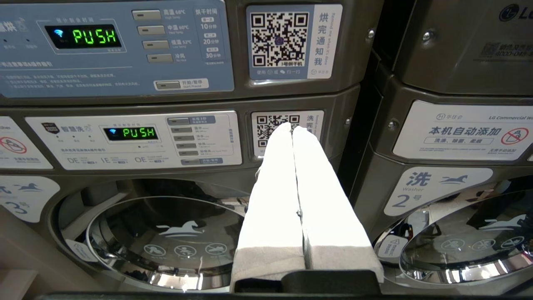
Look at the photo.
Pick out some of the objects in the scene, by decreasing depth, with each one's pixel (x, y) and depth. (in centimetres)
- gray clothes dryer: [441, 191]; 48.8 cm
- gray washing machine: [134, 136]; 37.9 cm
- gray clothes dryer: [475, 47]; 30.3 cm
- gray clothes dryer: [68, 52]; 29.1 cm

